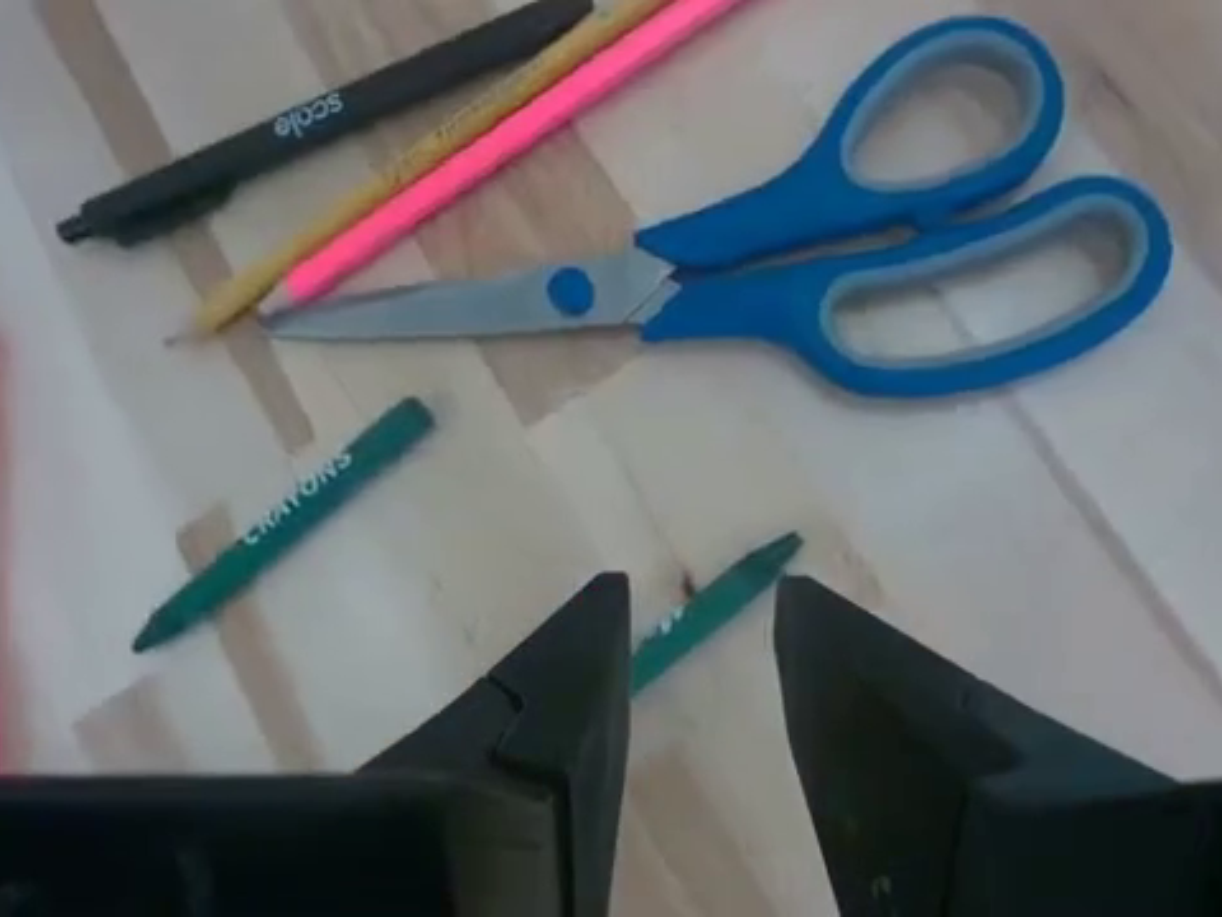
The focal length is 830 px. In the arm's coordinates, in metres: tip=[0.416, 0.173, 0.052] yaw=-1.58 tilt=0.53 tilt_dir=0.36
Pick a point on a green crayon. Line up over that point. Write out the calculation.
Green crayon: at (706, 612)
Where the gripper would land: (737, 594)
Gap right in the image ≈ -0.006 m
Gap up in the image ≈ -0.003 m
Image right, in the arm's axes = (cos(yaw), sin(yaw)) = (cos(-1.58), sin(-1.58)) = (-0.009, -1.000)
Image up, in the arm's axes = (-sin(yaw), cos(yaw)) = (1.000, -0.009)
Move = gap right × image right + gap up × image up = -0.006 × (-0.009, -1.000) + (-0.003) × (1.000, -0.009) = (-0.003, 0.006) m
Target = tip + move = (0.416, 0.173) + (-0.003, 0.006) = (0.413, 0.179) m
Length of the move = √((-0.003)² + 0.006²) = 0.007 m
Lined up already (within 0.02 m)? 0.007 < 0.02, so yes
